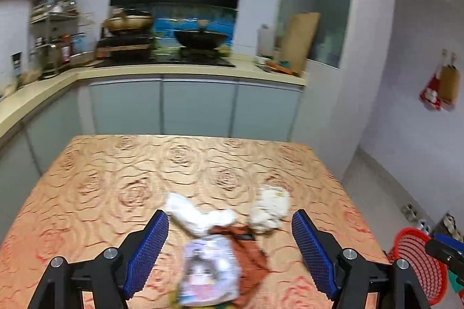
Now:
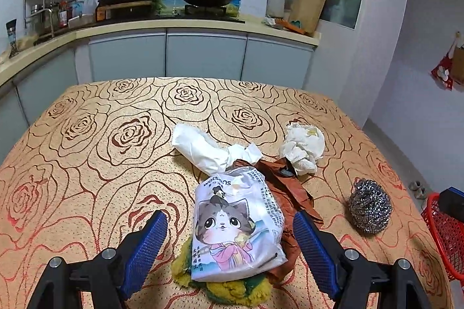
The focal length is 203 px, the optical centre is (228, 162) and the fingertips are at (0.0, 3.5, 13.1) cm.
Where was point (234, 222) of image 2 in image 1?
[207, 272]
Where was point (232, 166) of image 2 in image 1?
[210, 230]
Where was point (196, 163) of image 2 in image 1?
[184, 226]
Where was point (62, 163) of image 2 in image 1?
[80, 215]
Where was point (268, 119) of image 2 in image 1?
[246, 179]
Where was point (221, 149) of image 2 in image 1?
[203, 214]
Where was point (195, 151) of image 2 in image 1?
[182, 217]
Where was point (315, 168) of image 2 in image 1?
[278, 225]
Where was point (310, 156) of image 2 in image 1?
[273, 217]
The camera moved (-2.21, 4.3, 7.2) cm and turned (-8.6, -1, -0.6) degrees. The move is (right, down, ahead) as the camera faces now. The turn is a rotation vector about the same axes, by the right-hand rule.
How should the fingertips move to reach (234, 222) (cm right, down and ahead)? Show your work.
Match in image 1: (207, 272)
Lens distortion: too large to triangulate
Estimated depth: about 11.4 cm
Right of the camera = (x - centre x) * depth / focal length = (234 - 228) * 11.4 / 203 = 0.3 cm
Down from the camera = (y - centre y) * depth / focal length = (222 - 162) * 11.4 / 203 = 3.4 cm
From the fingertips = (right, down, depth) - fingertips = (0.3, 3.4, 11.4) - (0.0, 3.5, 13.1) = (0.3, -0.1, -1.7) cm
Is that point where the fingertips would close? yes
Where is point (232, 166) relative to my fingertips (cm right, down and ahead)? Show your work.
Match in image 1: (210, 230)
Lens distortion: too large to triangulate
Estimated depth: about 17.7 cm
Right of the camera = (x - centre x) * depth / focal length = (232 - 228) * 17.7 / 203 = 0.3 cm
Down from the camera = (y - centre y) * depth / focal length = (166 - 162) * 17.7 / 203 = 0.3 cm
From the fingertips = (right, down, depth) - fingertips = (0.3, 0.3, 17.7) - (0.0, 3.5, 13.1) = (0.3, -3.2, 4.6) cm
Is that point where the fingertips would close? no
